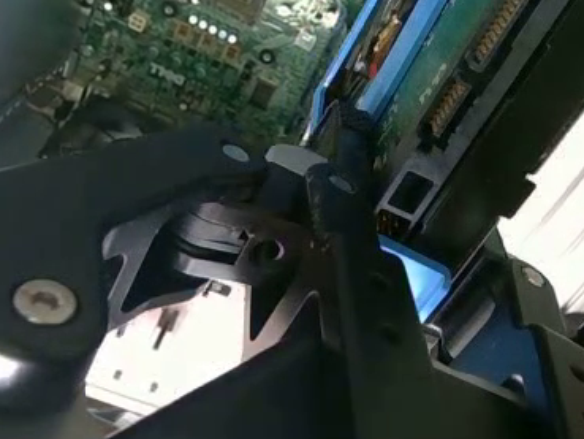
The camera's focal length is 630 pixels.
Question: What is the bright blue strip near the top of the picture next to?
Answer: a green circuit board

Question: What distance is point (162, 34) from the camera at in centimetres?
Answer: 45.6

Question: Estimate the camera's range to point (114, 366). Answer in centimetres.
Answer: 69.0

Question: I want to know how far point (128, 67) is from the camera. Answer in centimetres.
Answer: 47.0

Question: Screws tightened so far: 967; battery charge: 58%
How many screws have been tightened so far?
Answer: So far, 967 screws have been tightened.

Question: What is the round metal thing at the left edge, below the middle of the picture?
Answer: screw

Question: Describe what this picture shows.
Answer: A black mechanical gripper reaches in close to green electronic boards, with bright blue parts and black slotted connectors beside them.

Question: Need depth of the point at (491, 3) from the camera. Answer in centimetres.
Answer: 10.6

